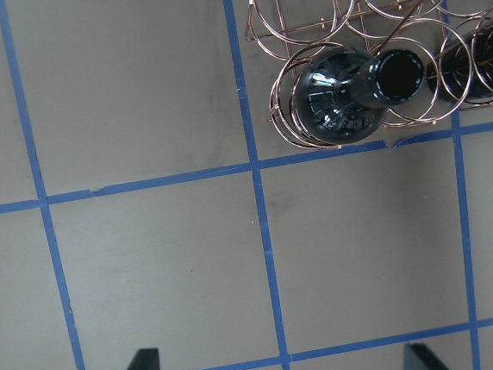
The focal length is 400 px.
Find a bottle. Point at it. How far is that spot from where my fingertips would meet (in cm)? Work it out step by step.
Where the fingertips would meet: at (279, 354), depth ≈ 16.0 cm
Bottle: at (346, 90), depth ≈ 26.4 cm
Ahead = object depth - fingertip depth = 26.4 - 16.0 = 10.4 cm
Right of the fingertips ≈ 5.1 cm
Down from the fingertips ≈ -13.6 cm
Distance = sqrt(ahead^2 + right^2 + down^2) = sqrt(10.4^2 + 5.1^2 + (-13.6)^2) = 17.9 cm
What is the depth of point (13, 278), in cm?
46.3
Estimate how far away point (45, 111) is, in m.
0.440
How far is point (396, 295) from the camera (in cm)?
48.5
